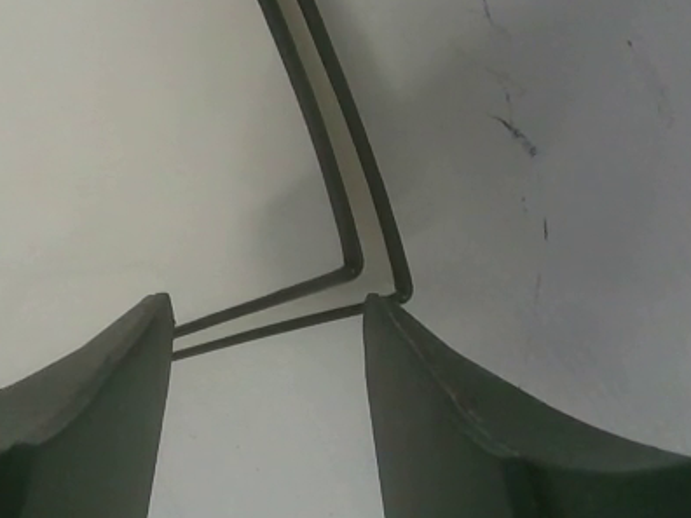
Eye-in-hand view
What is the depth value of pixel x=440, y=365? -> about 10.6 cm
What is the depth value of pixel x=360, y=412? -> about 21.9 cm
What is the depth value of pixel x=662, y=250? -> about 15.6 cm
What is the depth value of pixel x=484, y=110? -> about 16.6 cm
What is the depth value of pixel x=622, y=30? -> about 14.6 cm
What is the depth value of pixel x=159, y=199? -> about 20.8 cm
